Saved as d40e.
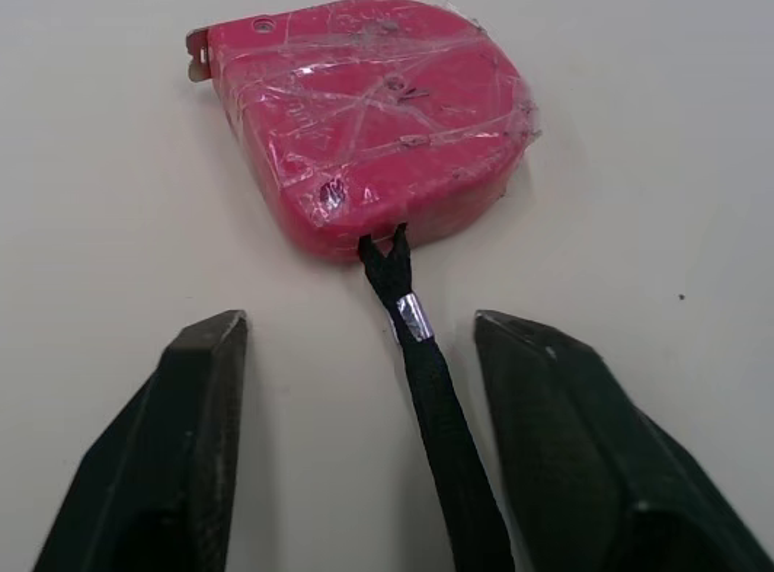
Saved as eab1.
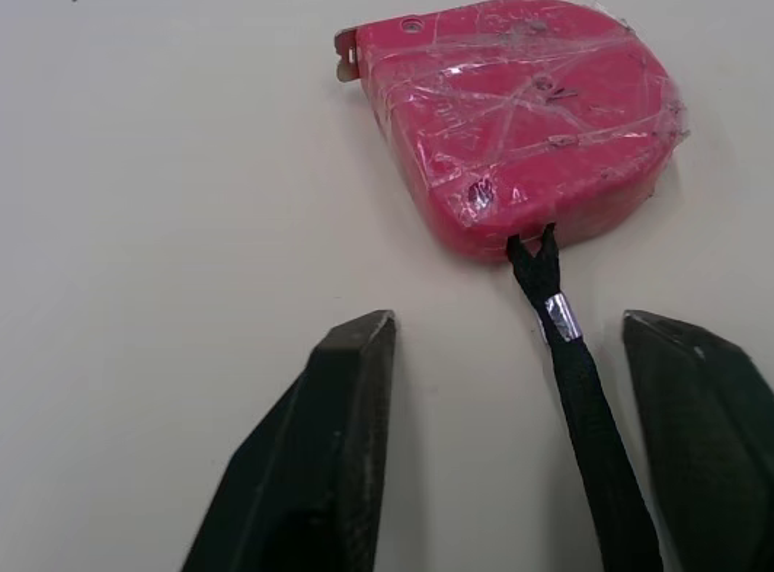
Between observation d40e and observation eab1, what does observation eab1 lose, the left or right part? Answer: right
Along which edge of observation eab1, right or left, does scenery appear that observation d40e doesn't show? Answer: left
